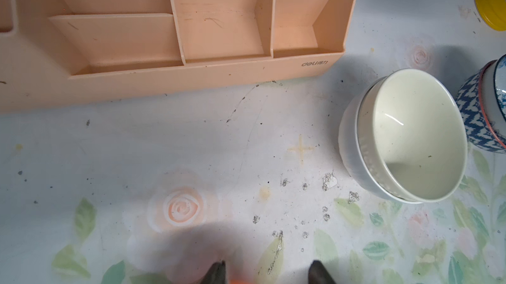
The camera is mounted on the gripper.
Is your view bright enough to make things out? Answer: Yes, the scene is lit well enough to make out the objects, with some soft shadows on the surface.
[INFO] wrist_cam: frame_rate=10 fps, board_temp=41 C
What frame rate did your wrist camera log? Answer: The log gives a frame rate of 10 fps.
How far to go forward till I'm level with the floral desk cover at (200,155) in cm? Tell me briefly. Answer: Around 12.0cm to go.
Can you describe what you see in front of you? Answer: I see a pale surface printed with flowers and leaves, with some dark specks and marks on it. A peach-coloured compartmented tray lies along the top, and stacked white bowls rest on their side to the right. Part of a blue-and-white patterned bowl and a bit of something yellow show at the right edge.
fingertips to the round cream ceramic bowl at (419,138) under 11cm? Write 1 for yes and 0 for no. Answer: 0
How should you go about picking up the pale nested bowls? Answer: Grip them gently by the rim and keep them steady, since they may be breakable and could slide apart.
